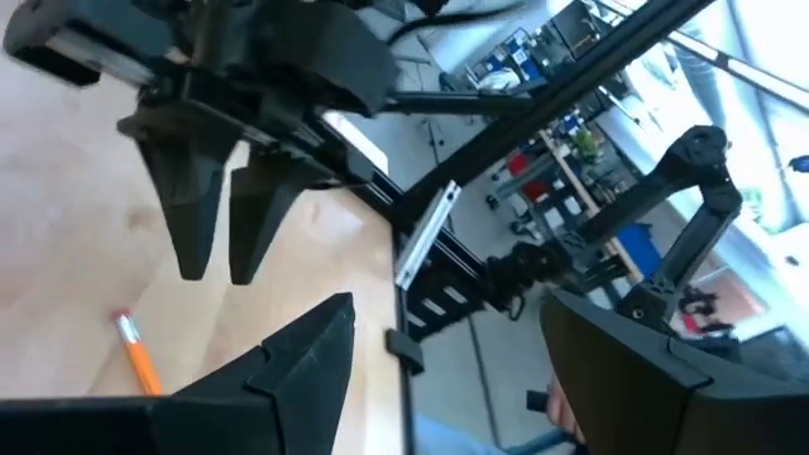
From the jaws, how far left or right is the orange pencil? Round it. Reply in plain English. 17 cm left, roughly.
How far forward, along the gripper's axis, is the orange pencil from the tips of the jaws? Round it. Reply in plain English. 10 cm.
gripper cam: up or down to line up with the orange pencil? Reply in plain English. The gripper should go down.
